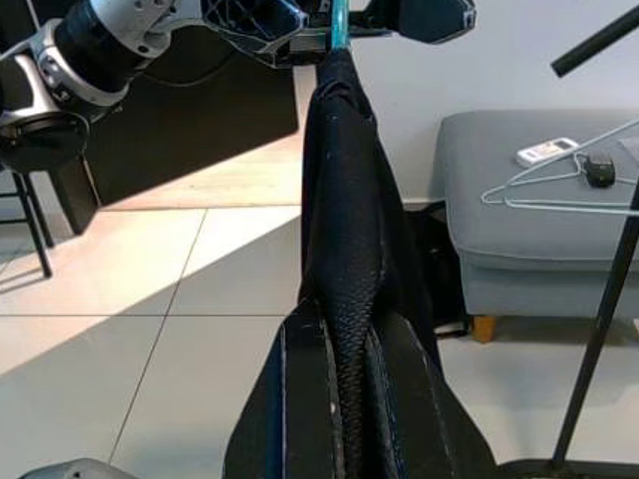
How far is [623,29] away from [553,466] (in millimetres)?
674

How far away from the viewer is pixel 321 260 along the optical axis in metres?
0.097

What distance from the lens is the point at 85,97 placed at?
0.408m

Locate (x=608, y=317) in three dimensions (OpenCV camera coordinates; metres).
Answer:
(0.356, 0.096, 0.762)

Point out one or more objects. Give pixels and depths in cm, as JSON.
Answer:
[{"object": "grey ottoman", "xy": [559, 185], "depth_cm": 113.3}]

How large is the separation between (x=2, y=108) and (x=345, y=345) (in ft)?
1.274

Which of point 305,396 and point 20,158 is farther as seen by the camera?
point 20,158

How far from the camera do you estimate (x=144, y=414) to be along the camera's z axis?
1130 mm

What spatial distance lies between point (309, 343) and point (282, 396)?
0.034ft

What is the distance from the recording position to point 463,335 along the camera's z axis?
1.292 meters

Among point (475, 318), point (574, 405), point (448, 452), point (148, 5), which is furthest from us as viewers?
point (475, 318)

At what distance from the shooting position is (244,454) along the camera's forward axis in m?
0.071

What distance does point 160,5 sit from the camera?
1.191 feet

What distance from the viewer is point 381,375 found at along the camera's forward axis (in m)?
0.078

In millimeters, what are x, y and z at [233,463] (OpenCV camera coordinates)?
(-10, 27, 72)

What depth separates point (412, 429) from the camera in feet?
0.230

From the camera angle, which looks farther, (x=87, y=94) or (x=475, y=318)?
(x=475, y=318)

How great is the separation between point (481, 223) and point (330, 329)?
3.354 feet
